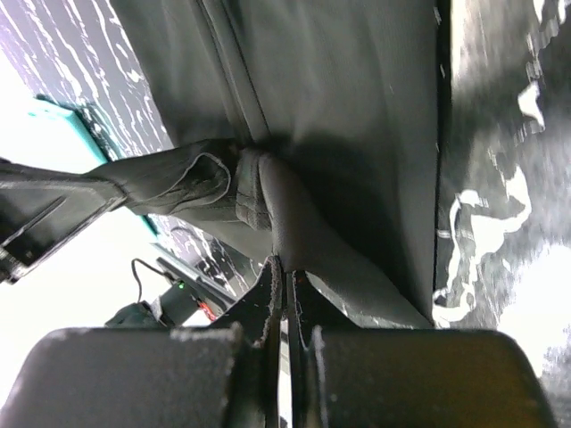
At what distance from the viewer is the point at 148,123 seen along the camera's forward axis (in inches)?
12.90

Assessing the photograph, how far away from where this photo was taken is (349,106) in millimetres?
165

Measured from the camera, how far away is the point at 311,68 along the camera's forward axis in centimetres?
16.6

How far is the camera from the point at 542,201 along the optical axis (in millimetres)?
132

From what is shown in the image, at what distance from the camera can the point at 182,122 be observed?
0.270 metres

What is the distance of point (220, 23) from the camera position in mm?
186

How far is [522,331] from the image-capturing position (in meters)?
0.179

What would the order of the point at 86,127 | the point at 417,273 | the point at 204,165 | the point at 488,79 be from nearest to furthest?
the point at 488,79, the point at 417,273, the point at 204,165, the point at 86,127

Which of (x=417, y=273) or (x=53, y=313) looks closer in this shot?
(x=417, y=273)

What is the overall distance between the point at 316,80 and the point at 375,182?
5.8cm

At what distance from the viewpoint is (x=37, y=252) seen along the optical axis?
9.28 inches

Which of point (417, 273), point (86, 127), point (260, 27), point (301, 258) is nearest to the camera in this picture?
point (301, 258)

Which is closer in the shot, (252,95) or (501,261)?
(501,261)

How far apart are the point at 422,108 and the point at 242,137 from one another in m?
0.122

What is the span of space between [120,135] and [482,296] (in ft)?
1.275

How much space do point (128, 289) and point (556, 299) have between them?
2.988 ft

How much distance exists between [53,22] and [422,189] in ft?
1.221

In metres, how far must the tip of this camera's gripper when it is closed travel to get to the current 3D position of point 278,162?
0.070

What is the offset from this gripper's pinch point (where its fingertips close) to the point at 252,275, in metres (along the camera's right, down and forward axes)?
(-0.038, 0.044, 0.238)

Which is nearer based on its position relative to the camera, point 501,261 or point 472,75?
point 472,75

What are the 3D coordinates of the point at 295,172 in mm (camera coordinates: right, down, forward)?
(4, -28, 217)

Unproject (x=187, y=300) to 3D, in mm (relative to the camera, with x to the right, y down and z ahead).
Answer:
(-171, 140, 589)

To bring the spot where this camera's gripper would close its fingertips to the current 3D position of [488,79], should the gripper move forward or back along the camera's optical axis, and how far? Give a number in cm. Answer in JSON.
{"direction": "back", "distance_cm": 3.0}

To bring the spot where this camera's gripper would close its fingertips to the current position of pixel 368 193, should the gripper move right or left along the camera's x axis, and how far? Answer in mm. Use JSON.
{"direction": "right", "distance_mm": 44}

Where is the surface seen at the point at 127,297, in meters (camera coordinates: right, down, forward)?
(-0.414, 0.203, 0.888)

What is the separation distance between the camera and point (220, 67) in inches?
8.20

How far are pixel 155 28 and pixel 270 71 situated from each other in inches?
4.03
